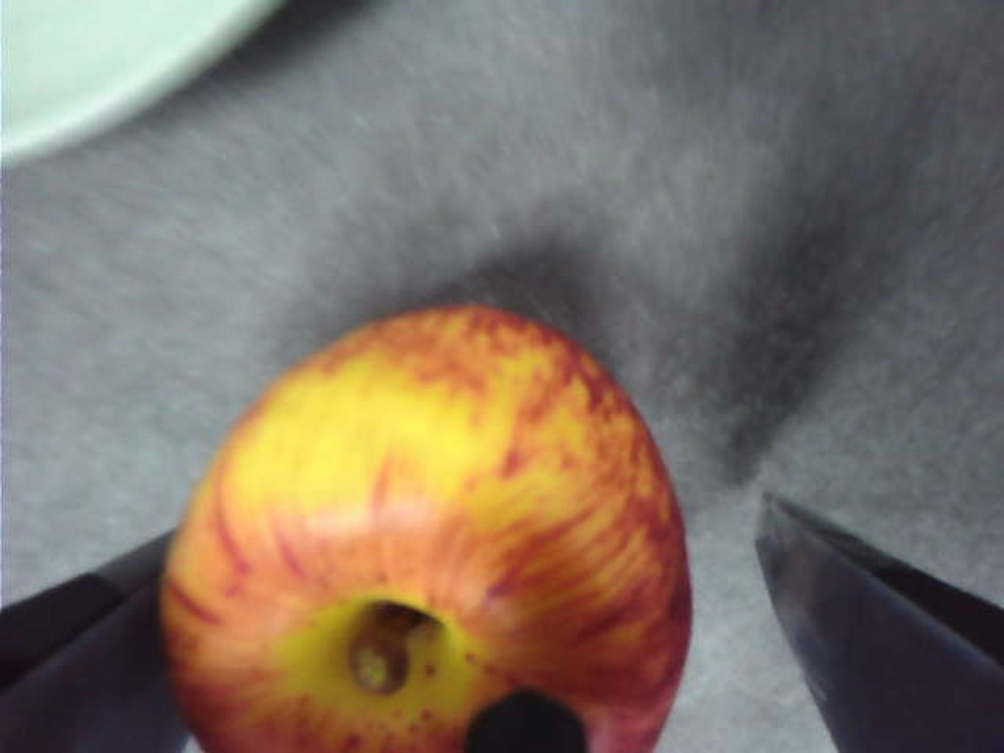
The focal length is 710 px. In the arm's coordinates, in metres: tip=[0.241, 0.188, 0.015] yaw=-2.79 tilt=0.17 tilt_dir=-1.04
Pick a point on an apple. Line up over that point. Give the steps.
Apple: at (424, 520)
Where the gripper would land: (513, 511)
Offset right in the picture ≈ -0.008 m
Offset up in the picture ≈ 0.022 m
Picture right, in the arm's axes = (cos(yaw), sin(yaw)) = (cos(-2.79), sin(-2.79)) = (-0.939, -0.344)
Picture up, in the arm's axes = (-sin(yaw), cos(yaw)) = (0.344, -0.939)
Move = offset right × picture right + offset up × picture up = -0.008 × (-0.939, -0.344) + 0.022 × (0.344, -0.939) = (0.015, -0.018) m
Target = tip + move = (0.241, 0.188) + (0.015, -0.018) = (0.256, 0.170) m
Length of the move = √(0.015² + (-0.018)²) = 0.023 m
Lined up before moving (within 0.02 m)? 0.023 ≥ 0.02, so no
